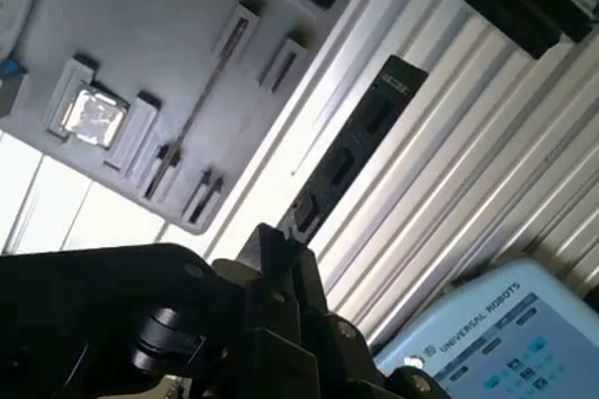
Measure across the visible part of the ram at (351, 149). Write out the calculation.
True span ≈ 5.3 cm
Edges: (294, 237), (409, 63)
Apparent span = √((409 - 294)² + (237 - 63)²) = 209 px
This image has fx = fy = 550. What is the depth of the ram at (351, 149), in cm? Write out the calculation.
Distance = focal length × true span / apparent span = 550 × 5.3 / 209 = 13.9 cm
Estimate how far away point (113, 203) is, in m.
0.42
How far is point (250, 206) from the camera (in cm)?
41.8
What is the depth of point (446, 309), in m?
0.43
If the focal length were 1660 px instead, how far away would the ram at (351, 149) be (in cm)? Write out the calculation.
Distance = focal length × true span / apparent span = 1660 × 5.3 / 209 = 42.1 cm
